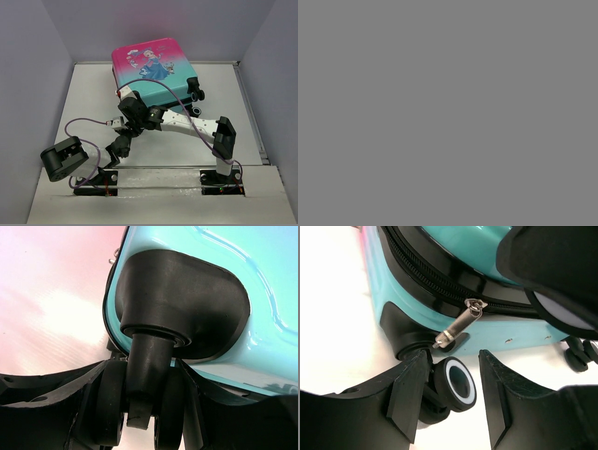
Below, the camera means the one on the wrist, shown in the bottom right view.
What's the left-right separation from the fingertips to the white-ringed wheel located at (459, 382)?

Right by 0.005 m

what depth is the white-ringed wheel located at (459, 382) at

Around 0.181 m

